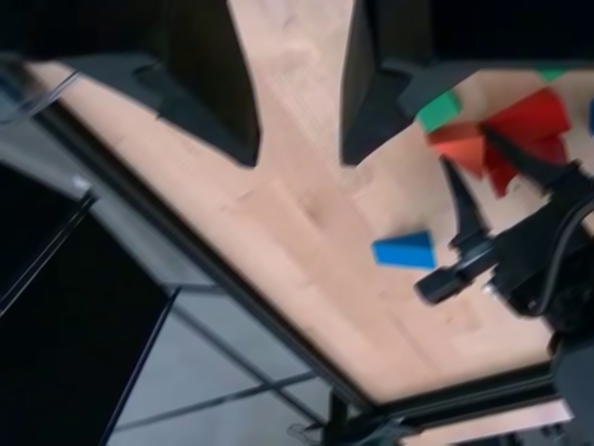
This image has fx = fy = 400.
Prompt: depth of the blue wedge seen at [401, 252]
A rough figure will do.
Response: approx. 0.4 meters

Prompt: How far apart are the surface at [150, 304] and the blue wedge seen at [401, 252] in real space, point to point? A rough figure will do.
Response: approx. 1.5 meters

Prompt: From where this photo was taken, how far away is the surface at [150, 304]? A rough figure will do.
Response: approx. 1.7 meters

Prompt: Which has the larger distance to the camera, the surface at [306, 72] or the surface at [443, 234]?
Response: the surface at [443, 234]

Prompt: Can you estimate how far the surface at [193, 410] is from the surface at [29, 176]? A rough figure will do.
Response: approx. 1.7 meters

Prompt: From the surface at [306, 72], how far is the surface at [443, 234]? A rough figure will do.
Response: approx. 0.2 meters

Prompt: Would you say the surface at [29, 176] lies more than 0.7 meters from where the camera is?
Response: yes

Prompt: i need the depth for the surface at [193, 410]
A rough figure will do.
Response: approx. 2.5 meters

